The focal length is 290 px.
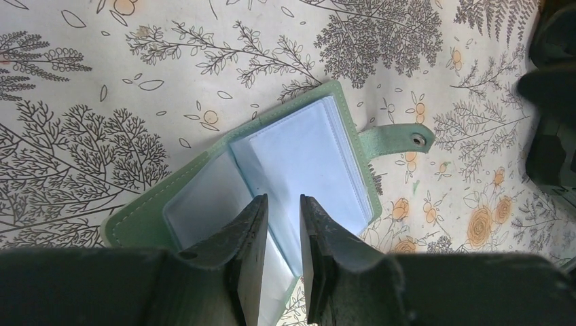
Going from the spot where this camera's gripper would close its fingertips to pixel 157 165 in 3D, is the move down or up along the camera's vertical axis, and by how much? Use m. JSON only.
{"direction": "up", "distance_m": 0.019}

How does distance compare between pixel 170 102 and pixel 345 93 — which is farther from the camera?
pixel 345 93

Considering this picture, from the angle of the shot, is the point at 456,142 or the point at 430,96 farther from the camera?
the point at 456,142

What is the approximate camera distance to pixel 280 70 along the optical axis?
0.171 metres

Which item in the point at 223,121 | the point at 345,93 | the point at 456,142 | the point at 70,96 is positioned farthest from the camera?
the point at 456,142

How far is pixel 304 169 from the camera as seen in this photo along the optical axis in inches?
6.81

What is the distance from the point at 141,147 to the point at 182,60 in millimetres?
48

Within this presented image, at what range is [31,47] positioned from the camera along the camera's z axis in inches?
4.69

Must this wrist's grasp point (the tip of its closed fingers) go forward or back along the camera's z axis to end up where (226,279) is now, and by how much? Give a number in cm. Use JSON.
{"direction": "back", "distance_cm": 9.7}

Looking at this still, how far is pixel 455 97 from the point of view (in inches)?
9.73

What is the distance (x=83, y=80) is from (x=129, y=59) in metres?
0.022

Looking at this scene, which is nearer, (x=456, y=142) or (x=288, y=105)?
(x=288, y=105)

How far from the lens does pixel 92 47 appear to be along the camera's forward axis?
0.421 ft

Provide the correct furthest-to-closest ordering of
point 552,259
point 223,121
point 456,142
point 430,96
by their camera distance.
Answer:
point 552,259
point 456,142
point 430,96
point 223,121

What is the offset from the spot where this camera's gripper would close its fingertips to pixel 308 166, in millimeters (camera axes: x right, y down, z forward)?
(14, -19, 25)

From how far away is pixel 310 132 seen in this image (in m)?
0.172

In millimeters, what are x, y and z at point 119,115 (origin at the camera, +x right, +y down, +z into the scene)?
(-80, -24, 136)

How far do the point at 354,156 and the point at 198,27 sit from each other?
0.119 meters

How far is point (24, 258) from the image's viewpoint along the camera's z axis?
0.105ft

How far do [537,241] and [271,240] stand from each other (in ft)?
1.169

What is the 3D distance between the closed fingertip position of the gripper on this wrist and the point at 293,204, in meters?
0.023

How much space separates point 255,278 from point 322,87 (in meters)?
0.129

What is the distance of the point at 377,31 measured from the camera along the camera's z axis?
0.201 m

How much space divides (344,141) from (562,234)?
0.381 metres

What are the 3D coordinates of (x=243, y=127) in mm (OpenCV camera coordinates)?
(-26, -22, 164)

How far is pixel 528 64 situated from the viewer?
0.294m

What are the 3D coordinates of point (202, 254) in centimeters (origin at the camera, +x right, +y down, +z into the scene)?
(-2.2, 2.2, 7.4)
